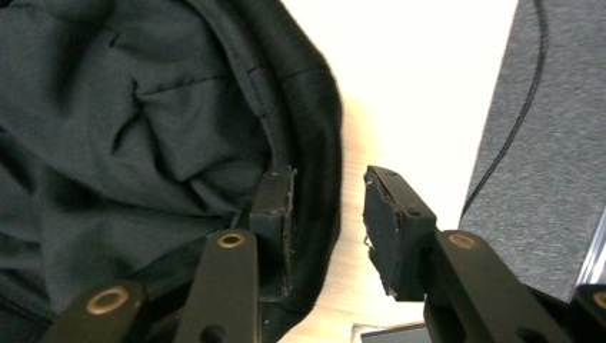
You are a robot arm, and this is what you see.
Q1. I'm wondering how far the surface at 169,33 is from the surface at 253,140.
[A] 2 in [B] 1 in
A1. [A] 2 in

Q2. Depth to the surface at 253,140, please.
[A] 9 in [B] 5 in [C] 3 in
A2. [B] 5 in

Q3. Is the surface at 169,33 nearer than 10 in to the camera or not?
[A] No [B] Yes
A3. [B] Yes

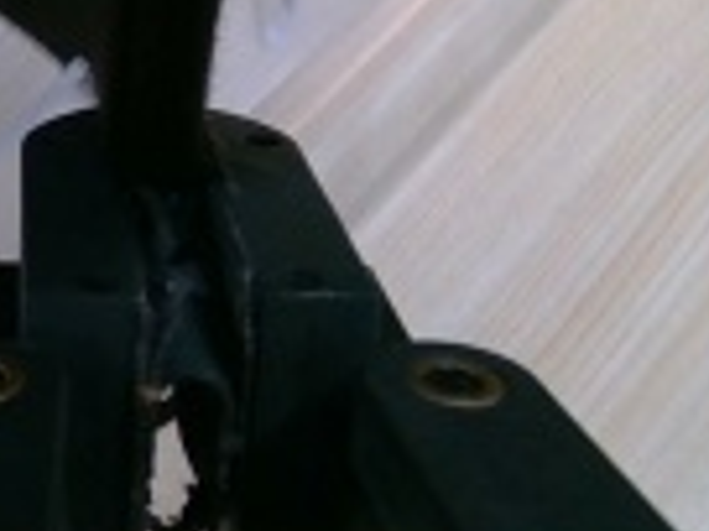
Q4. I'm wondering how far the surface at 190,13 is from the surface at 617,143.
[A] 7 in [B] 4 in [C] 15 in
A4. [A] 7 in

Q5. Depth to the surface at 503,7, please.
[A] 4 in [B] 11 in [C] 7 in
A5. [B] 11 in

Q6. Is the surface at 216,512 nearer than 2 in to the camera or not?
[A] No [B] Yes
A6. [A] No

